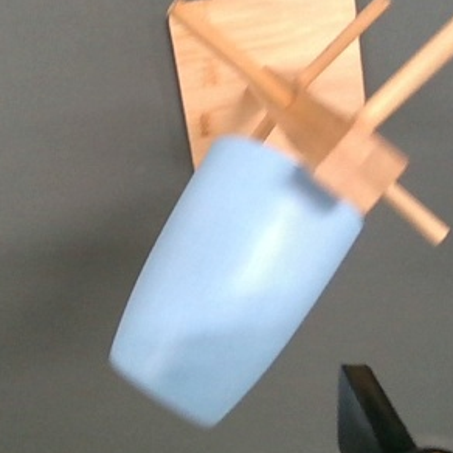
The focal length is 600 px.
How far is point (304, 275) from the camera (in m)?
0.24
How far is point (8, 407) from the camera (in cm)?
62.5
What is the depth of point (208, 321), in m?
0.23
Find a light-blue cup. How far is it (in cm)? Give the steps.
Position in the image: (253, 242)
Opposite edges: (153, 397), (300, 167)
Span in the image = sqrt((300 - 153)**2 + (397 - 167)**2) = 273 px
Real span ~ 10.6 cm
Depth = focal length * real span / span in the image = 600 * 10.6 / 273 = 23.3 cm
